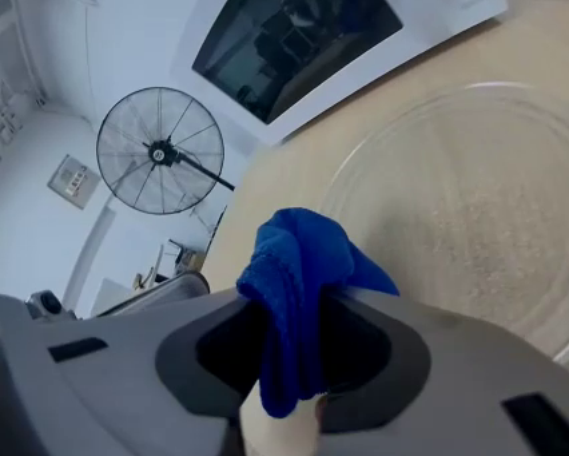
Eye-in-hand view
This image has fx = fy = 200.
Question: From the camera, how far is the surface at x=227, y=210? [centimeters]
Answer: 47.7 cm

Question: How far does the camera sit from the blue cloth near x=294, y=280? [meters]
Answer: 0.100 m

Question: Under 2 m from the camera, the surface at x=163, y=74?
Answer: yes

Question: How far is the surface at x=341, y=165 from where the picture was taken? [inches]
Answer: 8.5 in

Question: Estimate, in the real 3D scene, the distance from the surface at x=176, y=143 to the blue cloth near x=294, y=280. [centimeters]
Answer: 132.2 cm

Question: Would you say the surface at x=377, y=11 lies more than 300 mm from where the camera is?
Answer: no

